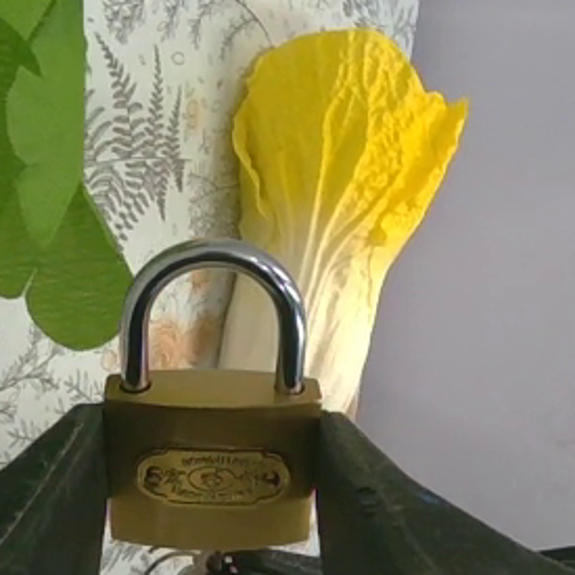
[request] Edge to edge, how wide is the small brass padlock at (214, 446)?
A: 7.0 cm
B: 1.8 cm
C: 0.9 cm
D: 3.5 cm
[reply] D: 3.5 cm
[request] Give me the range from the camera to the small brass padlock at (214, 446).
A: 7.8 cm
B: 13.5 cm
[reply] B: 13.5 cm
